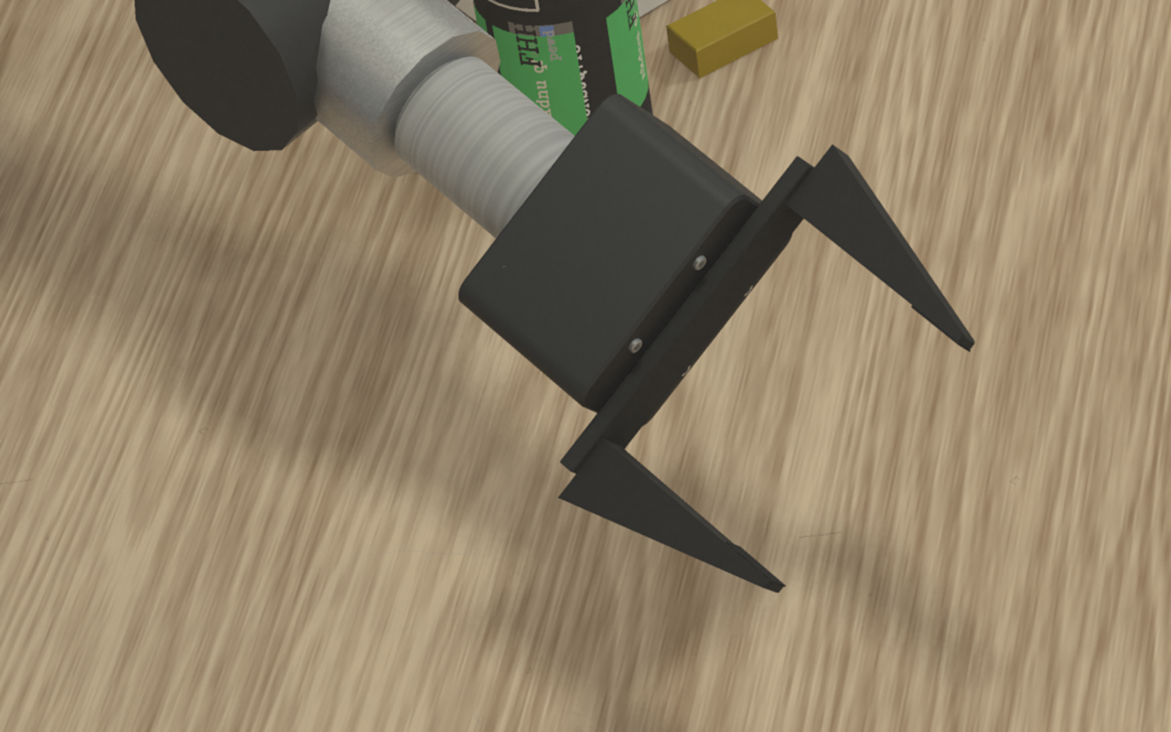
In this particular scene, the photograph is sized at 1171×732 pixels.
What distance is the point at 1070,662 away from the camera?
4.661ft

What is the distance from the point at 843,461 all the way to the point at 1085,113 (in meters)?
0.219

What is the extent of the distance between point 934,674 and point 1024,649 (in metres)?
0.034

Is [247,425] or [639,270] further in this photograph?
[247,425]

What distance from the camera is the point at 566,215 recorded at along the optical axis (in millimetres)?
1293

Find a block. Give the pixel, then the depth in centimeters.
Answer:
(721, 34), 167.7 centimeters

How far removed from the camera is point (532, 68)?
1596 millimetres

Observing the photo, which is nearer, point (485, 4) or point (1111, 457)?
point (1111, 457)

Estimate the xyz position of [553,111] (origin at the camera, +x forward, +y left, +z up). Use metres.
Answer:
(1.610, 0.013, 0.104)

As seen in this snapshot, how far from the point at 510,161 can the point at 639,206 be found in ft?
0.178

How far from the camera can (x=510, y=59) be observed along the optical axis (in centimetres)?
159.9

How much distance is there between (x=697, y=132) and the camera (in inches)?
65.25

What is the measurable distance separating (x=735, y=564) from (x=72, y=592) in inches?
13.28

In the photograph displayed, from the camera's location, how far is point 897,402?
60.12 inches

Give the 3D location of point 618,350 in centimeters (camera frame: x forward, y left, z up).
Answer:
(127.8, -1.1, 0.5)

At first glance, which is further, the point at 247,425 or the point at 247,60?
the point at 247,425

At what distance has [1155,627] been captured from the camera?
1428mm

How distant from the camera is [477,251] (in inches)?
63.77
